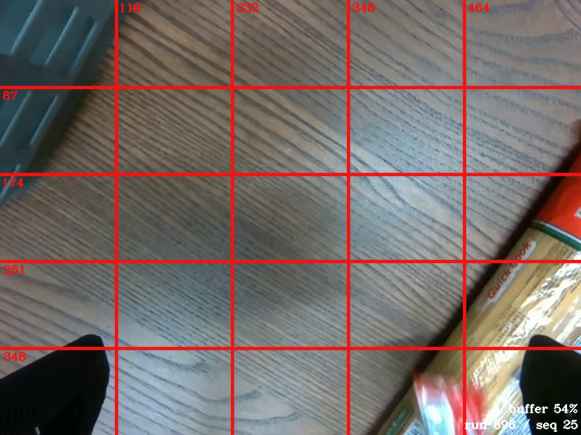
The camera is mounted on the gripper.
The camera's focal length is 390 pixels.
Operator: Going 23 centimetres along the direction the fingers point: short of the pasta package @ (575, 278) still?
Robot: No
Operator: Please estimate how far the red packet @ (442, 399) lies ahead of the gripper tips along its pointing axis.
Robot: 8.8 centimetres
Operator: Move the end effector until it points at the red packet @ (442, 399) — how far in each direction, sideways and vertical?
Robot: Right: 7.9 centimetres; down: 12.4 centimetres
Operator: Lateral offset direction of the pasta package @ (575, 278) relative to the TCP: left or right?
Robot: Right
